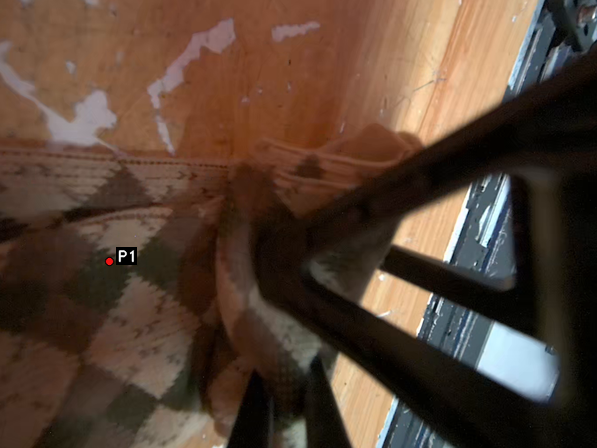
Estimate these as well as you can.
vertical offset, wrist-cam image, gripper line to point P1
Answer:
Up by 3.8 cm.
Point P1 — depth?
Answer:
Approx. 7.9 cm.
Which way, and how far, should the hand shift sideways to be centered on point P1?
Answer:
Left by 4.5 cm.
